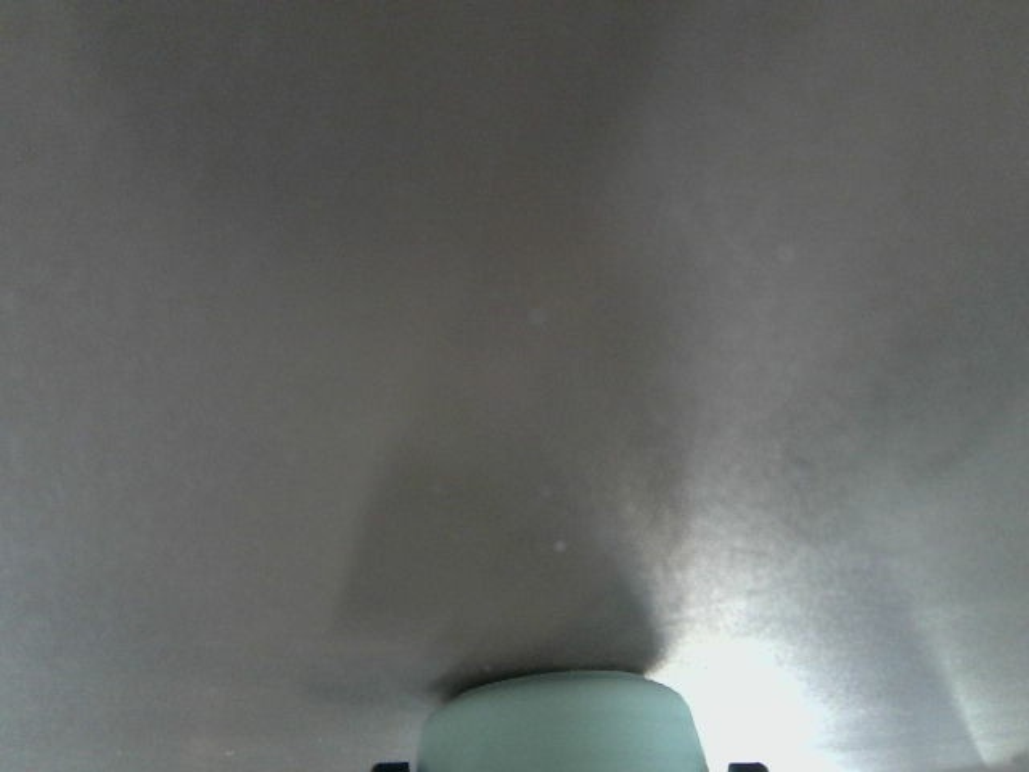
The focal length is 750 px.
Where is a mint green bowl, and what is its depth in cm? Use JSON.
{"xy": [584, 719], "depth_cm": 13.4}
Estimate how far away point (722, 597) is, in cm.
11.8
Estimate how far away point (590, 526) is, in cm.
8.9
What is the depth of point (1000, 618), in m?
0.149
